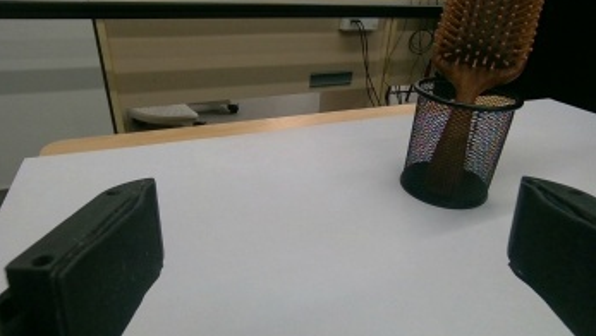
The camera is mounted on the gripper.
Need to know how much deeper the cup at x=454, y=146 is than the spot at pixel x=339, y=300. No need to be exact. 80 millimeters.
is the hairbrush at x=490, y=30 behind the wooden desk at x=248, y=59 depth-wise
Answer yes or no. No.
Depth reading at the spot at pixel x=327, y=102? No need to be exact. 2212 millimeters.
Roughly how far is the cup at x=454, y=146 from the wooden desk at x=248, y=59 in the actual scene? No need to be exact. 1273 millimeters.
